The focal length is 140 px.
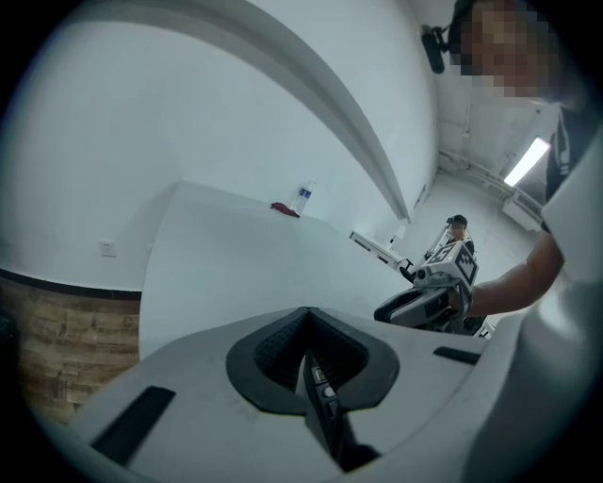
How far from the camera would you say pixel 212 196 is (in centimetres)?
42.5

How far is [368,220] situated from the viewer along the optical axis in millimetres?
1432

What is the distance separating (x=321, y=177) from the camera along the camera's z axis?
785mm

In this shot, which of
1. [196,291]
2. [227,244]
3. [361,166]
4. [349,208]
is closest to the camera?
[196,291]

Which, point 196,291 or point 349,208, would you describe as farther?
point 349,208

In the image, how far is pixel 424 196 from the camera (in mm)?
2303

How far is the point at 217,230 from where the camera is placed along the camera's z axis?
0.292 metres

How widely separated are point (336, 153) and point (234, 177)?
0.588 meters

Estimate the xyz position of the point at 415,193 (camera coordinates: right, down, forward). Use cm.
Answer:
(167.0, -69.6, 173.3)

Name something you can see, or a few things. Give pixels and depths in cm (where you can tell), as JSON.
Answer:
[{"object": "small bottle", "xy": [301, 197], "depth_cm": 74.2}, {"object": "calculator", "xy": [321, 397]}]

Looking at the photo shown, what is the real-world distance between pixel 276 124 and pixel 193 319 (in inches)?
26.53

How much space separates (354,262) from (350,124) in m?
0.773

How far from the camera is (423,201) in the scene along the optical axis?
8.083ft

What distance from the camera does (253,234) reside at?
35.4 centimetres

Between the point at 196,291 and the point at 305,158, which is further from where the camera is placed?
the point at 305,158

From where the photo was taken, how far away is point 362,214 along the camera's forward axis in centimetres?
128.8

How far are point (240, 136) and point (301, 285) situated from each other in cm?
56.1

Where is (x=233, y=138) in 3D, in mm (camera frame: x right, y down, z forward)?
(-256, -380, 429)
